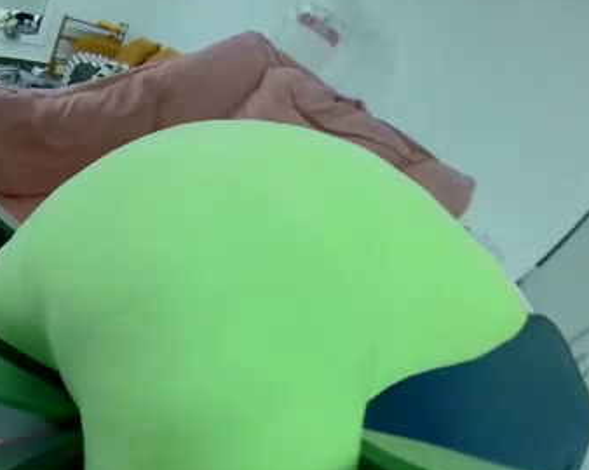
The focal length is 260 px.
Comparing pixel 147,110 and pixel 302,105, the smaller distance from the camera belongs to pixel 147,110.
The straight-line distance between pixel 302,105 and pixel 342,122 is 92 millimetres.
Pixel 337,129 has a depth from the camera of 546 millimetres.
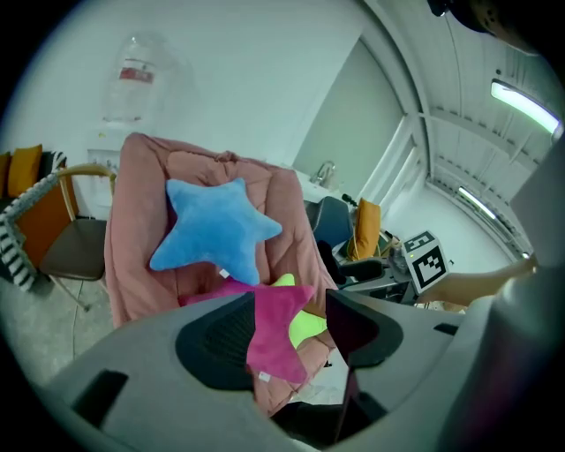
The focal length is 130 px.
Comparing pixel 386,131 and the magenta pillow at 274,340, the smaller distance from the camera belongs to the magenta pillow at 274,340.
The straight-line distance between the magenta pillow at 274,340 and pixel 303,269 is 296 millimetres.
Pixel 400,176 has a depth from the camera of 2236 millimetres.
